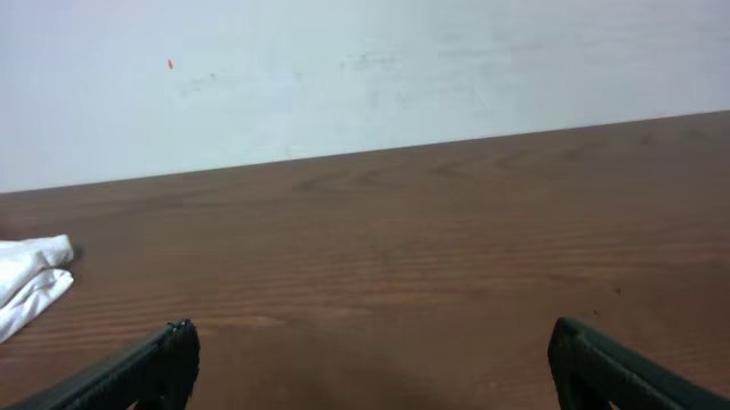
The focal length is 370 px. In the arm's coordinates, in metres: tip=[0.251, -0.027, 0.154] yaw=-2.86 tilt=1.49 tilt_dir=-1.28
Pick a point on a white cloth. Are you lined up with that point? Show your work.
White cloth: pixel (34, 283)
Where the gripper would land if lowered vertically: below the image
Offset right in the image ≈ -0.327 m
Offset up in the image ≈ 0.195 m
Image right, in the arm's axes = (cos(yaw), sin(yaw)) = (cos(-2.86), sin(-2.86)) = (-0.961, -0.278)
Image up, in the arm's axes = (-sin(yaw), cos(yaw)) = (0.278, -0.961)
Move = offset right × image right + offset up × image up = -0.327 × (-0.961, -0.278) + 0.195 × (0.278, -0.961) = (0.368, -0.096) m
Goal = tip + move = (0.251, -0.027) + (0.368, -0.096) = (0.619, -0.123) m
Distance to move = √(0.368² + (-0.096)²) = 0.380 m
Lined up (within 0.02 m)? 0.380 ≥ 0.02, so no
